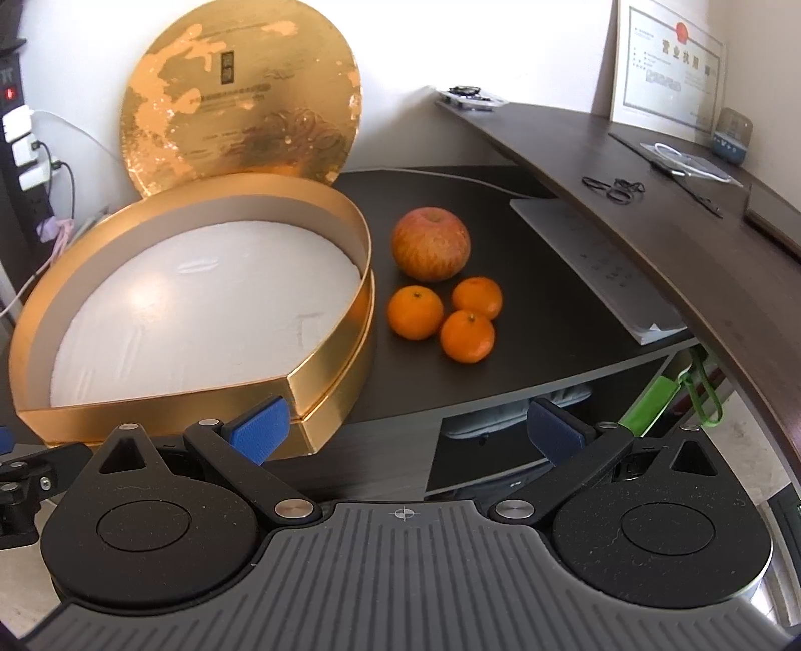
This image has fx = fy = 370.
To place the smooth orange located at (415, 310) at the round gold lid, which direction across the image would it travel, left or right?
left
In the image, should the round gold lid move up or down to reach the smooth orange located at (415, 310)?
down
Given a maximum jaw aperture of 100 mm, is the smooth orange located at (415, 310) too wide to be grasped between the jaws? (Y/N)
N
